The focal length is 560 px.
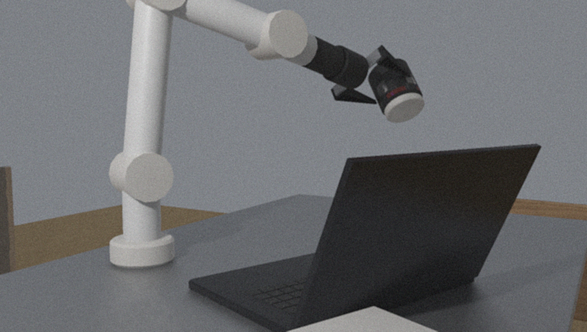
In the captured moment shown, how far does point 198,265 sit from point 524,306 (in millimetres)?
454

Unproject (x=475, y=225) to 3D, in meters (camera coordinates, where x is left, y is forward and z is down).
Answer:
(-0.222, 0.689, 0.072)

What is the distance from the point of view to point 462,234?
680 millimetres

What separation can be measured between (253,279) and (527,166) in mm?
374

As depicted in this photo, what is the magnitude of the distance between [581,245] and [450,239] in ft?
1.450

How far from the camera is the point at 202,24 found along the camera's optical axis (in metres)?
0.867

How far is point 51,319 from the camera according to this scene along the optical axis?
63.2cm

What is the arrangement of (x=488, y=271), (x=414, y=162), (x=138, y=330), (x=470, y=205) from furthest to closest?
(x=488, y=271)
(x=470, y=205)
(x=138, y=330)
(x=414, y=162)

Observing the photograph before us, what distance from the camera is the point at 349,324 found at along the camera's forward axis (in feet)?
1.452

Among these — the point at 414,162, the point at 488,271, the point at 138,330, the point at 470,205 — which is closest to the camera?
the point at 414,162

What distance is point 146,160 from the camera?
0.823 meters

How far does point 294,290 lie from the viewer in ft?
2.275

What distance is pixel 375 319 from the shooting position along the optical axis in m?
0.454

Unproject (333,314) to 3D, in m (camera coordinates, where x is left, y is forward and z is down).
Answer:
(-0.042, 0.593, 0.156)

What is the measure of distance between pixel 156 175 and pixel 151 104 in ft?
0.342

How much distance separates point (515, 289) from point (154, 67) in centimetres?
58.9

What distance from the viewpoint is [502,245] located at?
980 mm

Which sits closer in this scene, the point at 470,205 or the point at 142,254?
the point at 470,205

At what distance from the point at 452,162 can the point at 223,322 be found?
11.89 inches

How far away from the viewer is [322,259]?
53.2 cm

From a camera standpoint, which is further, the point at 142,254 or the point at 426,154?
the point at 142,254

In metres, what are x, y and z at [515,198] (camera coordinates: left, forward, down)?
(-0.282, 0.719, 0.041)

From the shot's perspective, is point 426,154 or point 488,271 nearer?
point 426,154
